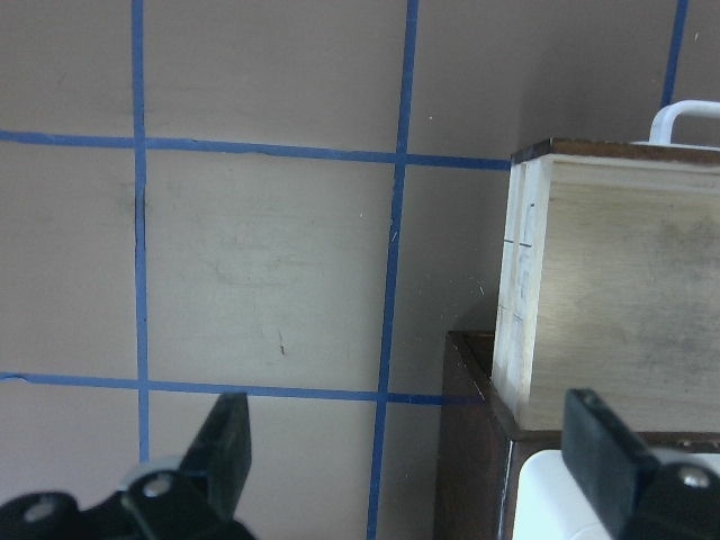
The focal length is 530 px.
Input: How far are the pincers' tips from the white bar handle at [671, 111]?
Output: approximately 29.4 cm
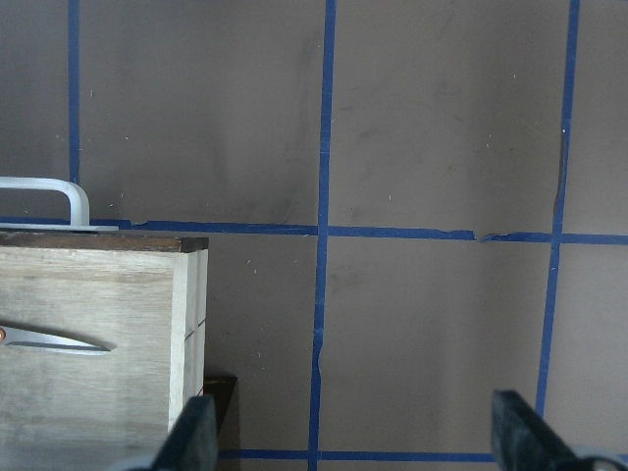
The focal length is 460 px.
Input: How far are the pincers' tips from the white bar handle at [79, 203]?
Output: approximately 23.2 cm
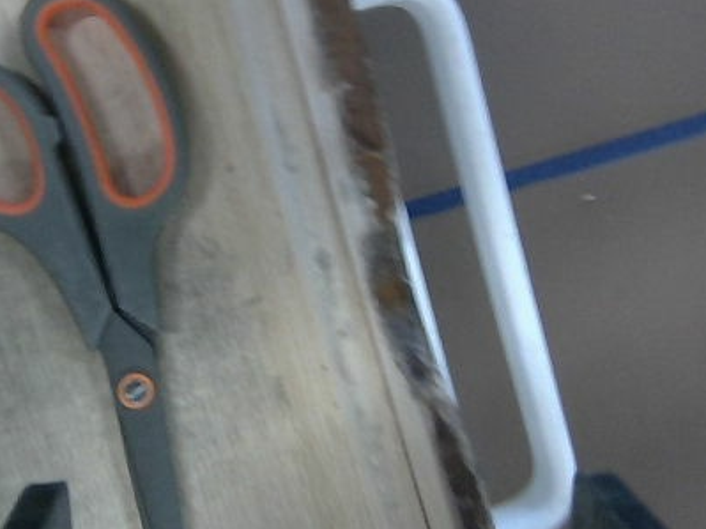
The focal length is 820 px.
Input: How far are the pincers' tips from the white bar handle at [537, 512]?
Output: approximately 10.2 cm
